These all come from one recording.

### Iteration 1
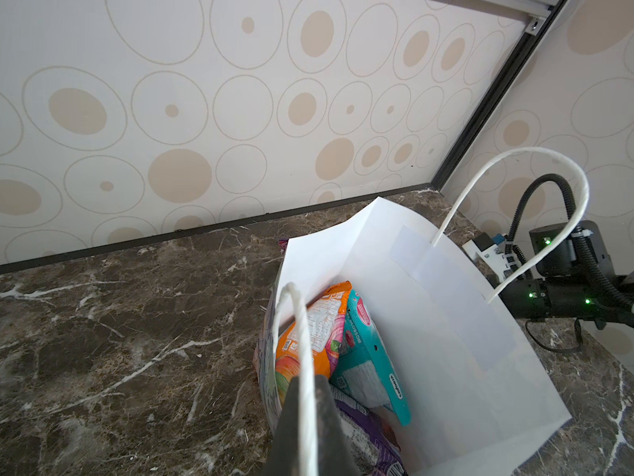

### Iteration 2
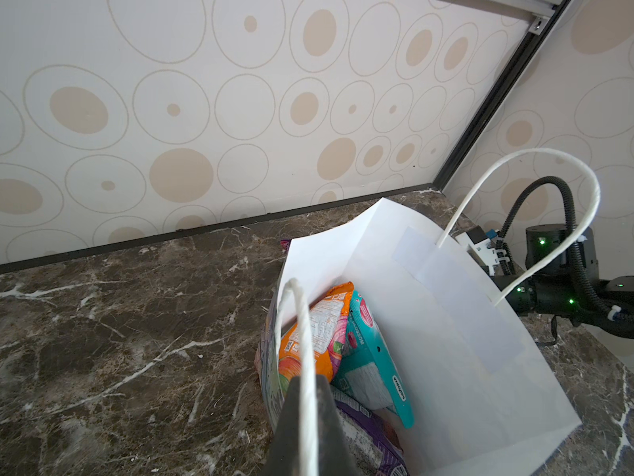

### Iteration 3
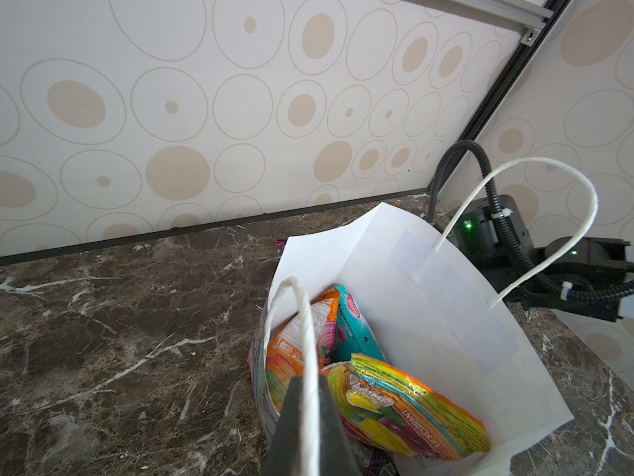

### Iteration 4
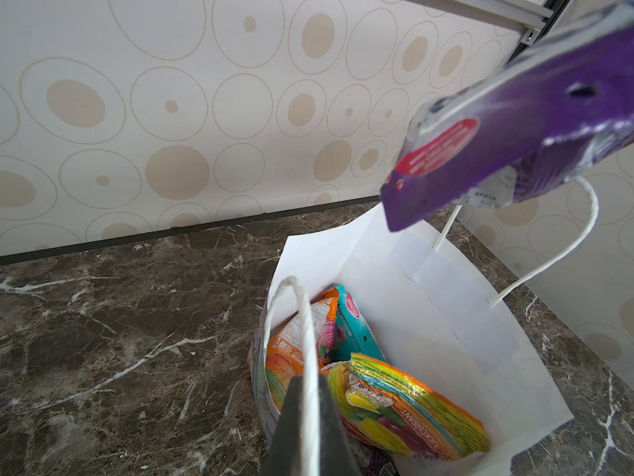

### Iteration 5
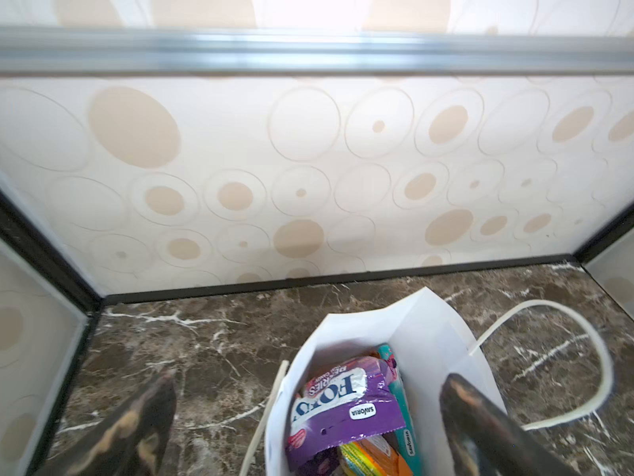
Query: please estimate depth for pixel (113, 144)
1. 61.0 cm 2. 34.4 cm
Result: 2. 34.4 cm
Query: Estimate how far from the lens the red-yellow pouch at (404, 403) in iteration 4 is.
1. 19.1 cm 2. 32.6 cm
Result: 1. 19.1 cm
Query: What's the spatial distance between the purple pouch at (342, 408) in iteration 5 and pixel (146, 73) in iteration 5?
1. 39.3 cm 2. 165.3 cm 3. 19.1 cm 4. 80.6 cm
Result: 1. 39.3 cm
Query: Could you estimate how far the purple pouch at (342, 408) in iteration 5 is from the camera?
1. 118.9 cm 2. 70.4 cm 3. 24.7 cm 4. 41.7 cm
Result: 3. 24.7 cm
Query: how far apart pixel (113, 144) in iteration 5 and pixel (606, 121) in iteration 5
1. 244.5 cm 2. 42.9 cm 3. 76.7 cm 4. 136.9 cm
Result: 3. 76.7 cm
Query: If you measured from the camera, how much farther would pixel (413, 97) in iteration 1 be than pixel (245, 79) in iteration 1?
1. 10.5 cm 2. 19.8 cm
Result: 2. 19.8 cm
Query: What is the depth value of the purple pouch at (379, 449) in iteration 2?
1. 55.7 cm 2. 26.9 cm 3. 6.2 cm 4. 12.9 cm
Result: 2. 26.9 cm
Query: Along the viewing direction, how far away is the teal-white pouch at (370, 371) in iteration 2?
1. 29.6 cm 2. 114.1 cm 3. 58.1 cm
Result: 1. 29.6 cm
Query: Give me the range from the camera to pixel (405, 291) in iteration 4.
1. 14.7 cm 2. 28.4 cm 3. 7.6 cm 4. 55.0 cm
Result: 2. 28.4 cm
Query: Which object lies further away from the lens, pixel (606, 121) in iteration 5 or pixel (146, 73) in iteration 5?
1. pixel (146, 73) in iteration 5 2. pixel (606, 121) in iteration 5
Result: 2. pixel (606, 121) in iteration 5
